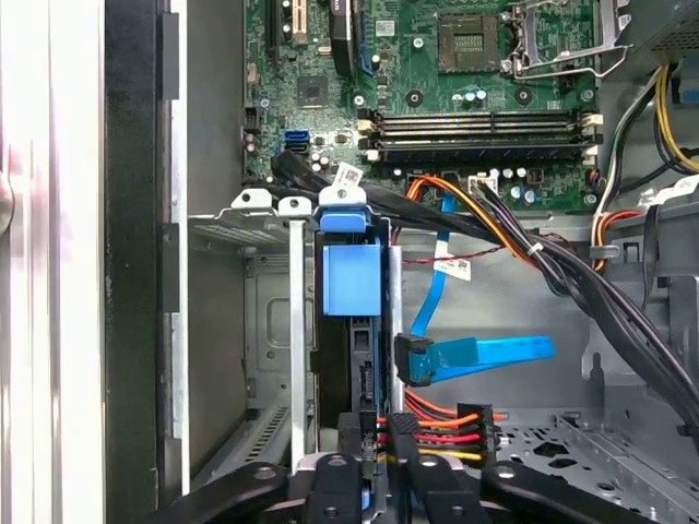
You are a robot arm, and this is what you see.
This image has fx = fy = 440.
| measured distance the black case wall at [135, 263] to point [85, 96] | 0.263 m |
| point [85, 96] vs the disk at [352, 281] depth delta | 0.173 m |
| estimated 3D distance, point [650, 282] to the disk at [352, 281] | 0.167 m |
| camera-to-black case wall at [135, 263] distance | 0.147 m |
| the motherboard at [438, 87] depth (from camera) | 0.300 m |
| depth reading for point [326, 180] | 0.237 m |
